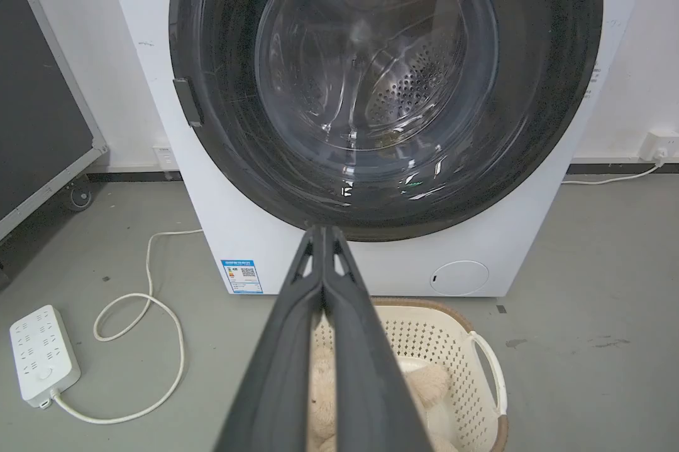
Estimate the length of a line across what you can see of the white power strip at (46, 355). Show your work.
Real size ≈ 11.4 cm
Edges: (15, 366), (71, 347)
Size in pixels = √((71 - 15)² + (366 - 347)²) = 59 px
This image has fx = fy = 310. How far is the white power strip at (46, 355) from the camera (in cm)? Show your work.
Distance = focal length · real size / size in pixels = 310 · 11.4 / 59 = 59.9 cm
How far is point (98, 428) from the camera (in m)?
0.515
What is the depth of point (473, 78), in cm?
39.9
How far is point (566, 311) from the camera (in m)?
0.636
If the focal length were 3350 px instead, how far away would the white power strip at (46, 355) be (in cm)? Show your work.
Distance = focal length · real size / size in pixels = 3350 · 11.4 / 59 = 647.3 cm
